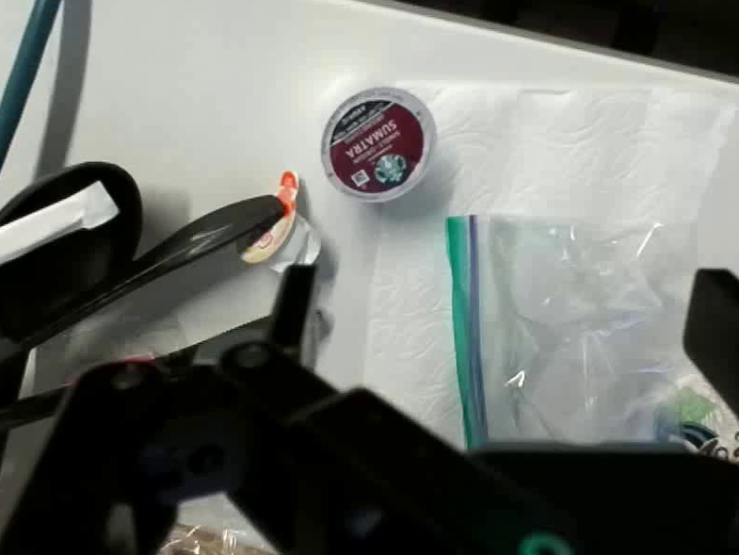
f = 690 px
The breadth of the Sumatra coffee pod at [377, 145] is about 47 millimeters.
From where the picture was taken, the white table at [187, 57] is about 295 millimeters away.
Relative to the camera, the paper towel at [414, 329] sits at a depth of 387 millimeters.
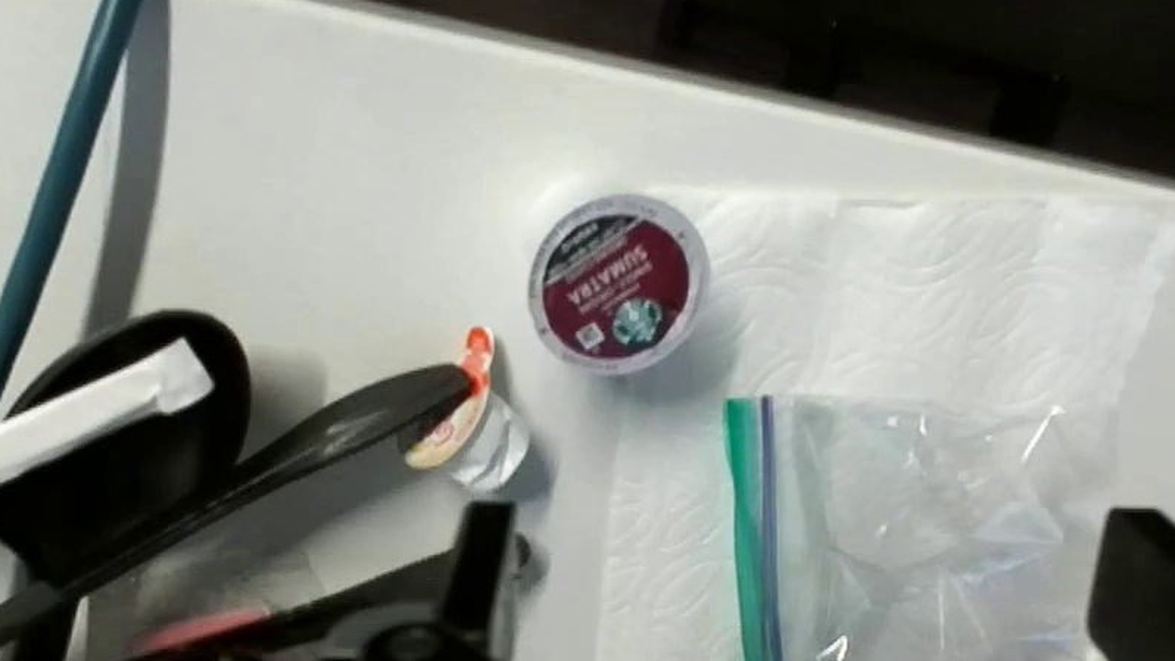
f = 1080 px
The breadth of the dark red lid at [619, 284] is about 48 millimeters.
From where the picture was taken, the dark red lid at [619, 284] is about 294 millimeters away.
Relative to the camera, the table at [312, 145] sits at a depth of 294 millimeters.
